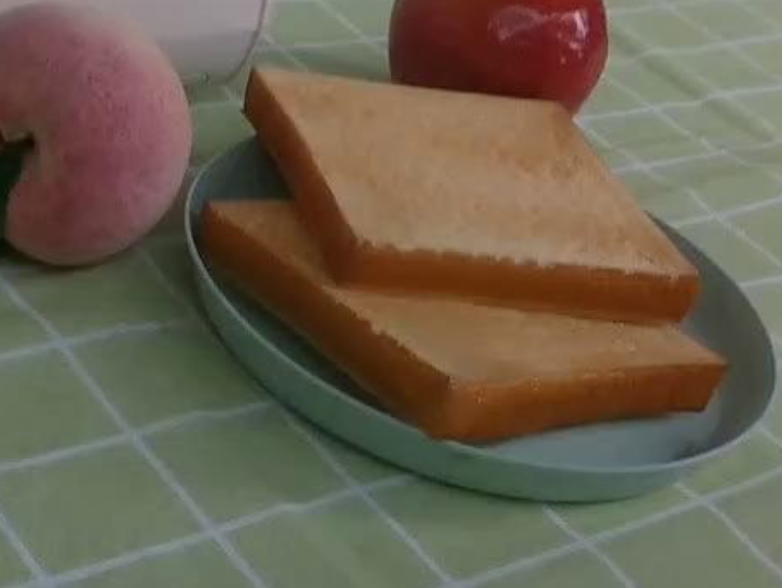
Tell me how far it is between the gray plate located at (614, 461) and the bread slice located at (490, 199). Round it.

Straight line: 9 cm.

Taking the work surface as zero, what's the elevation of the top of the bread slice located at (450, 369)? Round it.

Its top is 4 cm up.

